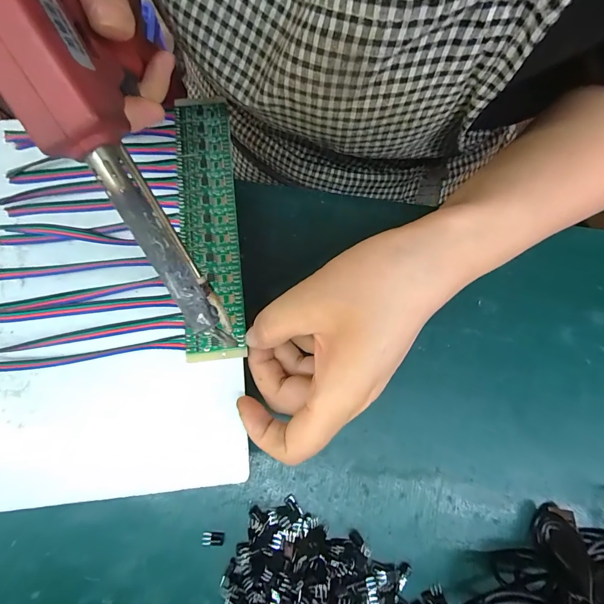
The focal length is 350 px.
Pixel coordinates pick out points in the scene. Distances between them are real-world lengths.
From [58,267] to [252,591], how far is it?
20.4cm

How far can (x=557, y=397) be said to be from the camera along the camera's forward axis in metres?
0.220

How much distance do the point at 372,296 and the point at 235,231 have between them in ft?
0.325

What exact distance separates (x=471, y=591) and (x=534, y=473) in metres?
0.075

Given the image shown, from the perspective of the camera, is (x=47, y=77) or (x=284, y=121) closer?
(x=47, y=77)

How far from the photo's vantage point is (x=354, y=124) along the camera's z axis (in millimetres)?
185

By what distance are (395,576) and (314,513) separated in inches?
2.12

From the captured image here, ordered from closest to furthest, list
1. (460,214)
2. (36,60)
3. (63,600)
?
(36,60) → (460,214) → (63,600)

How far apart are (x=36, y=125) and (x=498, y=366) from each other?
0.870 feet

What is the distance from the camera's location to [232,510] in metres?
0.203

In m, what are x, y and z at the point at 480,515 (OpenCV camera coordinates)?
(0.105, 0.126, 0.205)

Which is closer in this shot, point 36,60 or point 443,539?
point 36,60

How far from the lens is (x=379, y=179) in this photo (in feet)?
0.967

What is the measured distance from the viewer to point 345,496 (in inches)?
8.12

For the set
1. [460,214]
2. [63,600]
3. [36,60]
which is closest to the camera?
[36,60]

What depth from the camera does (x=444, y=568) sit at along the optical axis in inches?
7.81

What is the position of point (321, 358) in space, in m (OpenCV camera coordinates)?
(0.008, 0.025, 0.153)

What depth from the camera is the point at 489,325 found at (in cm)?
22.9

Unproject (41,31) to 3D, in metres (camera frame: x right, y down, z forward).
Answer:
(-0.084, -0.088, 0.113)

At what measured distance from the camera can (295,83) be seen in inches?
6.64

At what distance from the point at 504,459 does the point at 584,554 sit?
5.2 centimetres

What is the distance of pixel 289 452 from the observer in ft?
0.512
